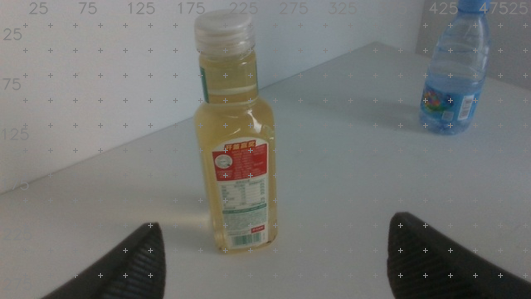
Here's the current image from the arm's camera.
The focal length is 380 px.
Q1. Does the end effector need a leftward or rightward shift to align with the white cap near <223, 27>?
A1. left

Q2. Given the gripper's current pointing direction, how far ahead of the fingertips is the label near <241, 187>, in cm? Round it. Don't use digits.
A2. seventeen centimetres

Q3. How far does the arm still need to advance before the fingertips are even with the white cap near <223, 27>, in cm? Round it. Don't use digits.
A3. fifteen centimetres

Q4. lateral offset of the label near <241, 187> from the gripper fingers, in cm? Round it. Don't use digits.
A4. left: two centimetres

